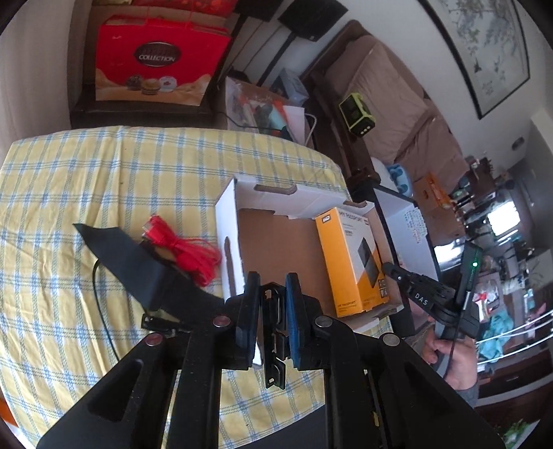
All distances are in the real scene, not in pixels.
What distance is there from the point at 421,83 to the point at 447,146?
0.523 metres

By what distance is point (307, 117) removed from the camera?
2.583ft

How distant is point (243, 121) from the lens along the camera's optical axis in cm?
58.5

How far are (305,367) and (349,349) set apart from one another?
0.67 inches

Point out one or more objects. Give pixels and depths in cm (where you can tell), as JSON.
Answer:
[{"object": "black plastic buckle", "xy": [275, 336]}, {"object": "thin black cable", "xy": [98, 300]}, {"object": "yellow checked cloth", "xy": [95, 179], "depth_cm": 18.3}, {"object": "wide black strap", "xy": [145, 268], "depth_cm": 15.0}]

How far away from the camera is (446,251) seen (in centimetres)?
279.1

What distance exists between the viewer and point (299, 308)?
0.086m

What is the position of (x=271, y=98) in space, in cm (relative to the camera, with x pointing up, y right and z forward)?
(43.1, -1.6, 66.6)

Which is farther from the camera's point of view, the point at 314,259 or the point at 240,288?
the point at 314,259

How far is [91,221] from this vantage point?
0.558ft

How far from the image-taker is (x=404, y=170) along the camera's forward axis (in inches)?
37.13

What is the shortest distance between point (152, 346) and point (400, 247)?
70.3 centimetres

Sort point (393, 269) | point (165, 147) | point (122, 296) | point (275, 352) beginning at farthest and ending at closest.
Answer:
point (393, 269) → point (165, 147) → point (122, 296) → point (275, 352)

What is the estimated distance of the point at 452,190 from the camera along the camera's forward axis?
5.413 ft

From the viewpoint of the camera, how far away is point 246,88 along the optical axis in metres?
0.622

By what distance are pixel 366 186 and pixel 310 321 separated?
420 mm

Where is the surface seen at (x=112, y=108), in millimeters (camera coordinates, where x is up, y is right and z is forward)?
(305, -428, 401)

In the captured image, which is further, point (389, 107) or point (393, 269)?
point (389, 107)
